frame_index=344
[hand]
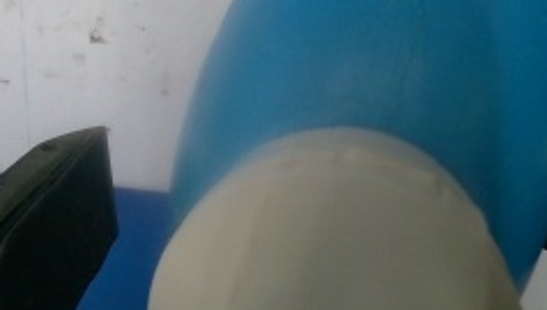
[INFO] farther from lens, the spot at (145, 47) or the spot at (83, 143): The spot at (145, 47)
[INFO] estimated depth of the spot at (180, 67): 232 mm
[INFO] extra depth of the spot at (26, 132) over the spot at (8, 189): 176 mm
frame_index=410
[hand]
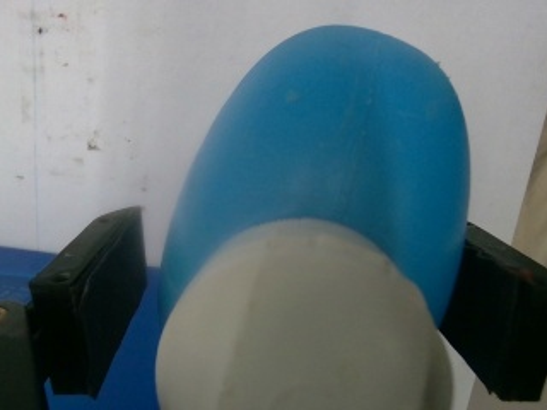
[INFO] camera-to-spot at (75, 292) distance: 67 mm
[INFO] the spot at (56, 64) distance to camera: 212 mm
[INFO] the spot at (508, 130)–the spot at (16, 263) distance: 303 mm
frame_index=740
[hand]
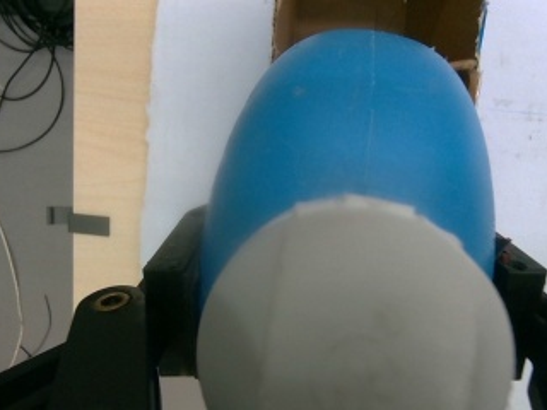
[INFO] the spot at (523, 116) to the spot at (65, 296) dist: 1243 mm
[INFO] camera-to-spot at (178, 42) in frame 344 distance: 229 mm
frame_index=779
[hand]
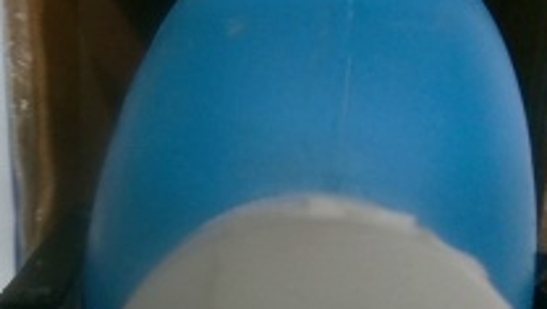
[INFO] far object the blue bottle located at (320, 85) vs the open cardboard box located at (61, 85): The open cardboard box
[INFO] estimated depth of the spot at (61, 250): 83 mm
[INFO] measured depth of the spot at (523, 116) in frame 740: 317 mm
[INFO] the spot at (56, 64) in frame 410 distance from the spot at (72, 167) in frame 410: 64 mm
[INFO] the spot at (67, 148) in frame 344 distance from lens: 89 mm
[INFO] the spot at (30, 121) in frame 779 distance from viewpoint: 101 mm
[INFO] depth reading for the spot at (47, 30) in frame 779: 106 mm
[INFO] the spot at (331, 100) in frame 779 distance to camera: 72 mm
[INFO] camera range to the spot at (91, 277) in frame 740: 414 mm
